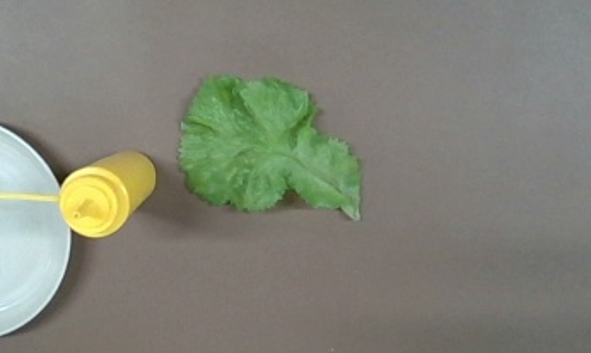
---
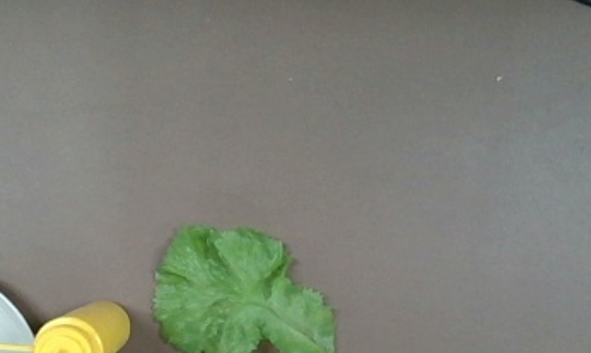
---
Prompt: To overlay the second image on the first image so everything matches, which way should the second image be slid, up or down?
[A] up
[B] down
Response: [A] up

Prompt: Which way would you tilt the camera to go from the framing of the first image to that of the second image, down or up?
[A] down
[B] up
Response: [B] up

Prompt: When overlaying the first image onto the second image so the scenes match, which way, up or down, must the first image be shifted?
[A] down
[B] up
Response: [A] down

